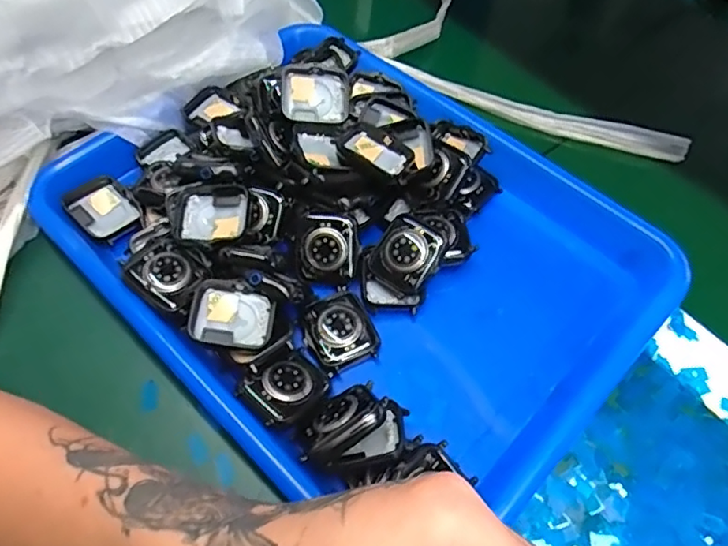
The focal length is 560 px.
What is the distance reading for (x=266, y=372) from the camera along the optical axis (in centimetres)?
28.9

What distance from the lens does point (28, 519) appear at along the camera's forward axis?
0.201m

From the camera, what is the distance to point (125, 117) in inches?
14.76

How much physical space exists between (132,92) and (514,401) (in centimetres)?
31.0

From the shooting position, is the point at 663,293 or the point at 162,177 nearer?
the point at 663,293

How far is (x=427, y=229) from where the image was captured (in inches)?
12.78

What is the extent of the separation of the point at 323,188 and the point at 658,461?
230 millimetres

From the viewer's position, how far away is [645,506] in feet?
0.906

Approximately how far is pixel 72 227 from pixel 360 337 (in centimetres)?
19.5

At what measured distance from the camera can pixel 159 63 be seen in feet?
1.214

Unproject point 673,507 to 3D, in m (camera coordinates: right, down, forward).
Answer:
(0.152, 0.115, 0.276)

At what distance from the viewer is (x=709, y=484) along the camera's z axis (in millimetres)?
282

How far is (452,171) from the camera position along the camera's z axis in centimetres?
33.5

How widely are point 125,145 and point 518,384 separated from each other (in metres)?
0.289

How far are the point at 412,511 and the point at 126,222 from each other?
0.272 metres

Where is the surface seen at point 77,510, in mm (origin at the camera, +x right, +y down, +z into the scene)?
(-100, 83, 196)

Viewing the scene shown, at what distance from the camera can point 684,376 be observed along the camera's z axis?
0.313 meters

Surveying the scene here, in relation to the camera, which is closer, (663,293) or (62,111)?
(663,293)

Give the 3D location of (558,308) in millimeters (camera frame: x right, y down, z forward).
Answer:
(115, 21, 333)

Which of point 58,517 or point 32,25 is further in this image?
point 32,25

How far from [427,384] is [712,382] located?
0.516 feet

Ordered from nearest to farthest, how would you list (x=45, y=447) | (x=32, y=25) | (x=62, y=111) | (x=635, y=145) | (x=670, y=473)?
1. (x=45, y=447)
2. (x=670, y=473)
3. (x=32, y=25)
4. (x=62, y=111)
5. (x=635, y=145)

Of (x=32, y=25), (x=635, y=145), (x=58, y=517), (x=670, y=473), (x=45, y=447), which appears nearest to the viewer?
(x=58, y=517)
